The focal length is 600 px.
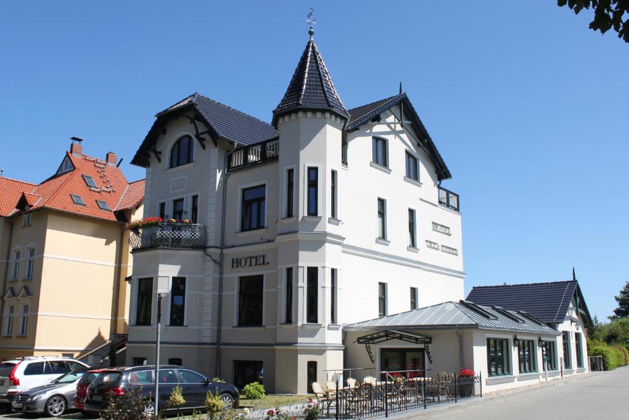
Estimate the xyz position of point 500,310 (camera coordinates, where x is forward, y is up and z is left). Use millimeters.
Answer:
(27641, -4623, -8580)

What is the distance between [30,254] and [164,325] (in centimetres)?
1231

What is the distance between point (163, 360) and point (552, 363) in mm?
18778

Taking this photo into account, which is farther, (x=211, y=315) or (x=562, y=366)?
(x=562, y=366)

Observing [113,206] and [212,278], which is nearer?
[212,278]

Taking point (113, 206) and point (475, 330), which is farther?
point (113, 206)

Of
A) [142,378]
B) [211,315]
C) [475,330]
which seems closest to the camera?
[142,378]

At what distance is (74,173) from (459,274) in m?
22.8

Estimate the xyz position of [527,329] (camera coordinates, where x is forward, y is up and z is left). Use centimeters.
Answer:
(2494, -496, -887)

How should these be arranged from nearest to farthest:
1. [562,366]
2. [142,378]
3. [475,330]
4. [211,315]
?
1. [142,378]
2. [475,330]
3. [211,315]
4. [562,366]

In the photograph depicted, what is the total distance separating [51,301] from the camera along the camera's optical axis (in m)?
30.6

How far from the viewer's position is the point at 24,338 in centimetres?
3044

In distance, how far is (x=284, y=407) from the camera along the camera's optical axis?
682 inches

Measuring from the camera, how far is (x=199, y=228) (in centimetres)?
2520

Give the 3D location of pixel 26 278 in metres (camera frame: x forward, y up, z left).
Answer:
(31.55, -3.59, 15.20)

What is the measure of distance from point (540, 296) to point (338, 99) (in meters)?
18.7

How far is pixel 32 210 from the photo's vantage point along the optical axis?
31281 mm

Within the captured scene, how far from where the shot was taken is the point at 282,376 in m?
21.2

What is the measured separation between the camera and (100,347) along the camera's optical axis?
3153cm

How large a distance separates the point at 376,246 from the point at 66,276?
1694 cm

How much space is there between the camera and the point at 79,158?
37.0 meters

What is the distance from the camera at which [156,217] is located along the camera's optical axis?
27.1 m

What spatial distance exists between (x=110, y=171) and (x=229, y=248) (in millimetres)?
17028
